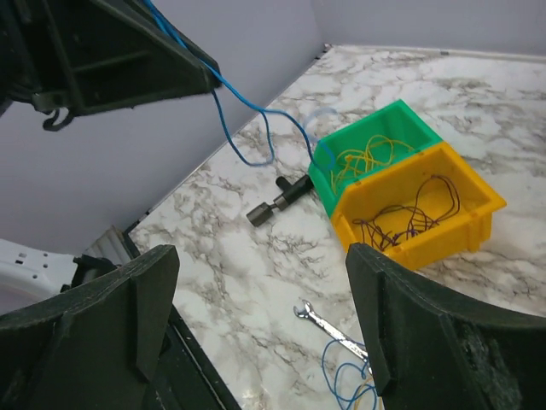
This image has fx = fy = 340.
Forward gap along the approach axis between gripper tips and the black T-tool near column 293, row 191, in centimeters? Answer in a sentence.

In the pointing direction, the distance still to close between the jaws and the black T-tool near column 293, row 191 is 31.1 centimeters.

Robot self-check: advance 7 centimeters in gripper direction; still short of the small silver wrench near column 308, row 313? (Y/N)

Y

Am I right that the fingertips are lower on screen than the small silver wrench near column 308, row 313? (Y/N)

N.

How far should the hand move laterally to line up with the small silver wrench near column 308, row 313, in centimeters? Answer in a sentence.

The lateral move that lines the hand up with the small silver wrench near column 308, row 313 is 5.1 centimeters right.

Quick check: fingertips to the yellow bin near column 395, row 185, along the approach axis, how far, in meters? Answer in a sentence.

The approach depth from the fingertips to the yellow bin near column 395, row 185 is about 0.231 meters.

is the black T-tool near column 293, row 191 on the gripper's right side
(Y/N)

Y

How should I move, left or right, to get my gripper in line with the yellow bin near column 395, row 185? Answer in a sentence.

Relative to my fingers, the yellow bin near column 395, row 185 is on my right.

